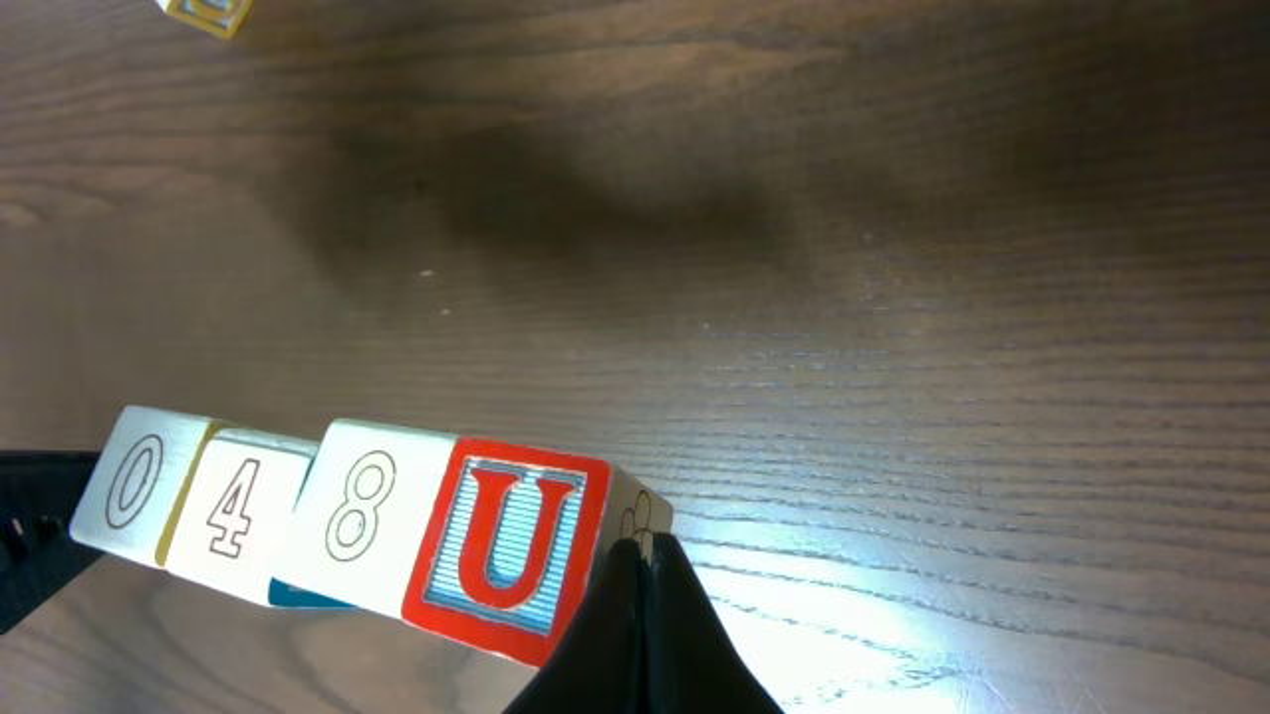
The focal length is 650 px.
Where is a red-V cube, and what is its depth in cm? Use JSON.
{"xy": [512, 538], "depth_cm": 9.4}
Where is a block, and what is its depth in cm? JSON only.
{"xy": [126, 518], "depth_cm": 12.7}
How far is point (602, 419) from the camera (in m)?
0.226
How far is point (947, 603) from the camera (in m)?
0.182
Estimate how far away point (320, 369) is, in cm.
28.2
